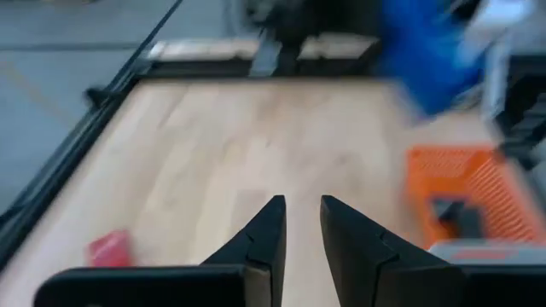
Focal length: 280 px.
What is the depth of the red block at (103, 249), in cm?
35.7
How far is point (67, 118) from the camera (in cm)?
195.1
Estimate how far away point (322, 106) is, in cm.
53.8
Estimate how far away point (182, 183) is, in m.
0.446
